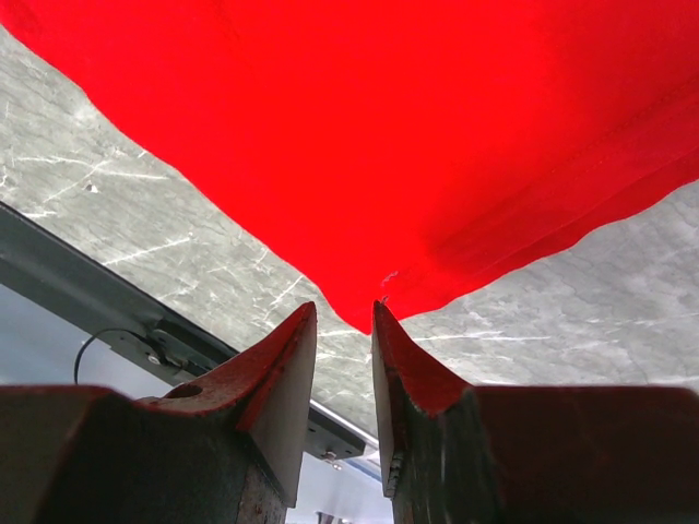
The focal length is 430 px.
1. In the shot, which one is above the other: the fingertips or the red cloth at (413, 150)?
the red cloth at (413, 150)
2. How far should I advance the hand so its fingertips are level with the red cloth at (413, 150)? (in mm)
46 mm
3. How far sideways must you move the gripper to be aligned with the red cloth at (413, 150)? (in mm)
25 mm to the right
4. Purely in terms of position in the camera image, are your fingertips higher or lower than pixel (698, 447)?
higher
